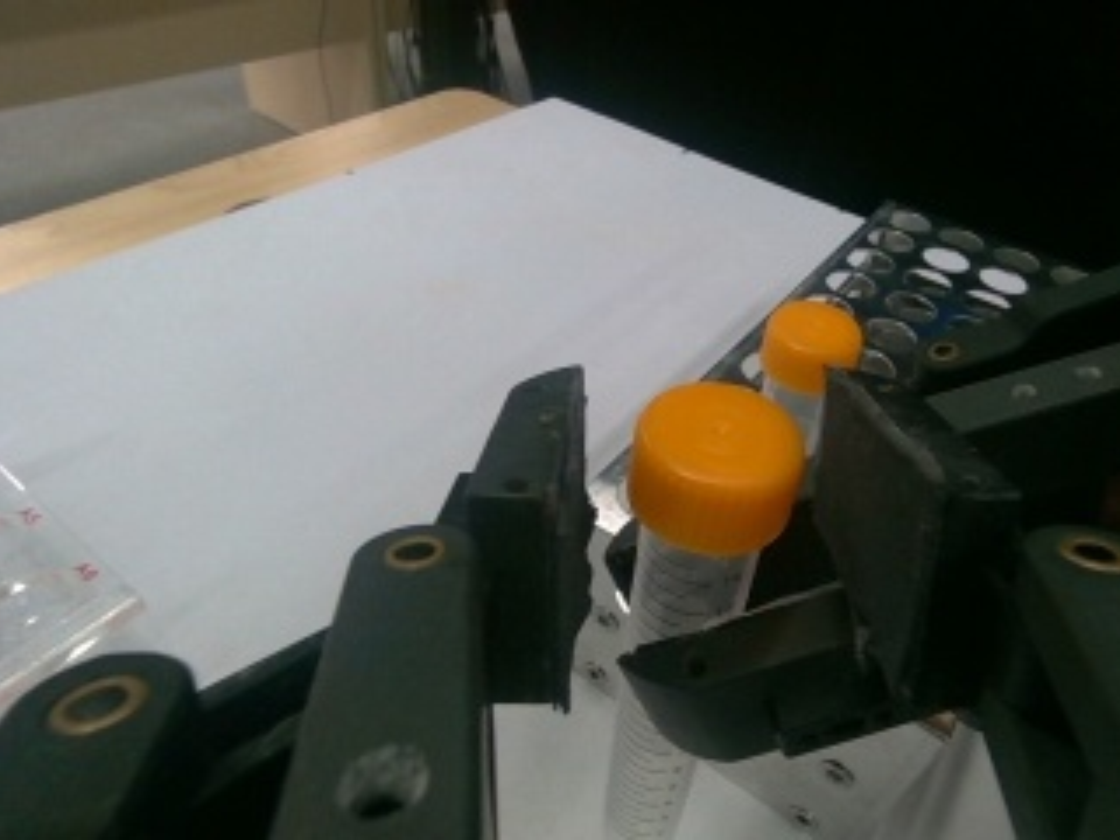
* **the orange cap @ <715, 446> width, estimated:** 2 centimetres
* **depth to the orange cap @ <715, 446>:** 9 centimetres
